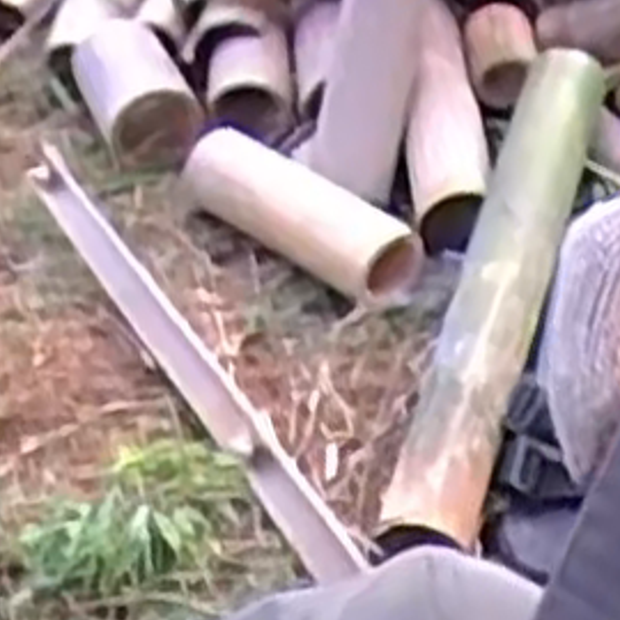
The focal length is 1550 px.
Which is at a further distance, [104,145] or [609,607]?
[104,145]

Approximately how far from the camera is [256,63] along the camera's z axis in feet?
4.33

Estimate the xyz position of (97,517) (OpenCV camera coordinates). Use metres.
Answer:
(-0.129, 0.125, 0.952)

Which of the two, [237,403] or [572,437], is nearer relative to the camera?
[572,437]

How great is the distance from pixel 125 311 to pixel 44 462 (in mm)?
142

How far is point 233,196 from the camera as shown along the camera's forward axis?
3.884 feet

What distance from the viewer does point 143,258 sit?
1160mm

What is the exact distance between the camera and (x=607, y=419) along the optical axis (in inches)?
11.97

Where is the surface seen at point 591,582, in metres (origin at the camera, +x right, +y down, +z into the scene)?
(0.052, 0.050, 0.292)

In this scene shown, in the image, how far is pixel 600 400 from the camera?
30.5cm

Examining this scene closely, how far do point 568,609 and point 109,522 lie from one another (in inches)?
26.85

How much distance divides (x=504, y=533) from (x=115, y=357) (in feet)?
0.98

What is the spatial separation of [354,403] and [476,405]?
110mm

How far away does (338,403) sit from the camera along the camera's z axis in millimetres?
1034

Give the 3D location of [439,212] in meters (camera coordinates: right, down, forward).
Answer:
(0.094, -0.071, 1.122)

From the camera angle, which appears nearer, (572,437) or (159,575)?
(572,437)

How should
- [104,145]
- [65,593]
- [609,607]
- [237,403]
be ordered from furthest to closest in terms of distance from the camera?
[104,145] → [237,403] → [65,593] → [609,607]

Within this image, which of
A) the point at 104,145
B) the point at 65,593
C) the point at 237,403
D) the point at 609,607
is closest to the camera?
the point at 609,607

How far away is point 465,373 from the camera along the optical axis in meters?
0.96

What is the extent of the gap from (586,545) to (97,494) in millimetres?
700

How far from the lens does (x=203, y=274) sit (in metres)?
1.13

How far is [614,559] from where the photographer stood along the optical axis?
29.1 cm

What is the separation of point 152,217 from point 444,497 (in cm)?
39.9
